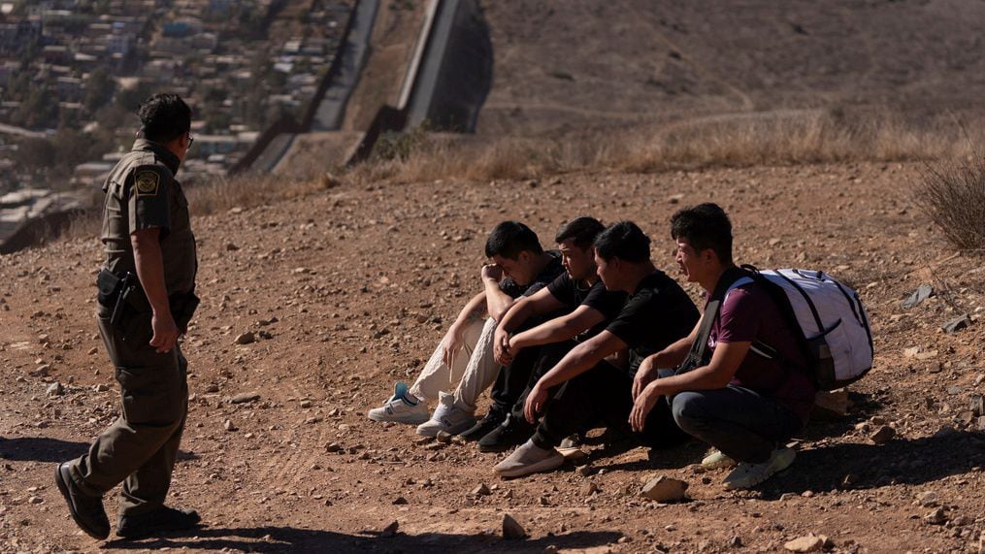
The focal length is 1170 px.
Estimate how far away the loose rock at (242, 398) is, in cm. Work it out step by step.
Endpoints: (228, 400), (260, 396)
True size: about 19.0 cm
Size in the image = sqrt((260 - 228)^2 + (400 - 396)^2) = 32 px
Distance from the camera = focal length * true size / size in the image = 1170 * 19.0 / 32 = 694.7 cm
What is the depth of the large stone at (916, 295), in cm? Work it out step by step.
Endpoints: (901, 306), (932, 286)
True size: about 21.8 cm
Size in the image = sqrt((932 - 901)^2 + (306 - 286)^2) = 37 px
Distance from the camera = focal length * true size / size in the image = 1170 * 21.8 / 37 = 689.4 cm
